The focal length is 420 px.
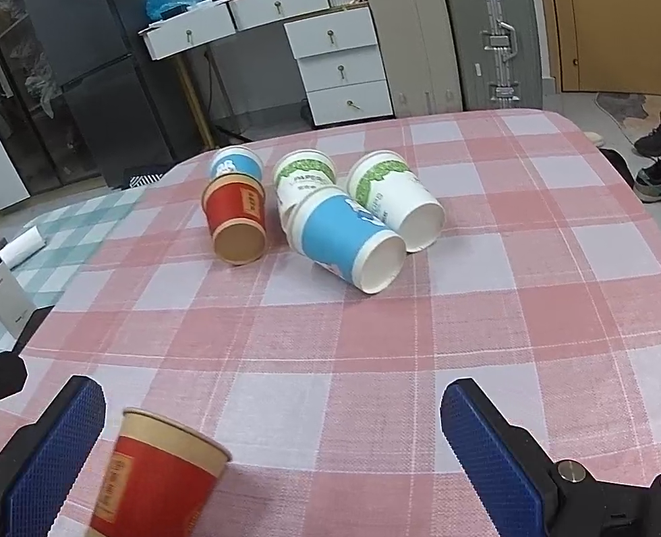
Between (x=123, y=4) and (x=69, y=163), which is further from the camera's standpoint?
(x=69, y=163)

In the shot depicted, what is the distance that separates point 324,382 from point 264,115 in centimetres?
215.1

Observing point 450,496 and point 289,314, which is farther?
point 289,314

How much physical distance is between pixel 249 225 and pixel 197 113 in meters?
1.866

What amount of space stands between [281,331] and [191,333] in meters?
0.086

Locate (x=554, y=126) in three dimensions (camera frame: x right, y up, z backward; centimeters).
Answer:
(34.2, 20.8, -53.1)

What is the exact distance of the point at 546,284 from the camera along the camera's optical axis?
311 mm

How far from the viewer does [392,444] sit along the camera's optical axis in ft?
0.784

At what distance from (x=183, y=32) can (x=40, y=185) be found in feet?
5.291

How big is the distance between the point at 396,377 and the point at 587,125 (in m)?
1.819

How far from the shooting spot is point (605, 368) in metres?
0.237

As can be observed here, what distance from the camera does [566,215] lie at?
372mm

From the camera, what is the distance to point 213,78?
2.018 meters

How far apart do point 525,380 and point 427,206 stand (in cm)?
16.7

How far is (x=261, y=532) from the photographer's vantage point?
205 millimetres

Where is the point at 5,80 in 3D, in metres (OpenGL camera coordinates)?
(-1.897, 1.159, -1.722)

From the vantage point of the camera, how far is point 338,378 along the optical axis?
0.942 ft

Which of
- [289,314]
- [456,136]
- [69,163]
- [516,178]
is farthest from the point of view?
[69,163]

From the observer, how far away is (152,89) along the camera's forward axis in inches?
67.01

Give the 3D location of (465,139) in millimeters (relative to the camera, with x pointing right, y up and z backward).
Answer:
(193, 177, -540)

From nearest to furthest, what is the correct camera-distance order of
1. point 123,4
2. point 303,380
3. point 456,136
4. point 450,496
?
point 450,496, point 303,380, point 456,136, point 123,4

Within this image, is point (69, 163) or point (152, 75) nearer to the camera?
point (152, 75)

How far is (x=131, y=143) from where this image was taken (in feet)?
6.099
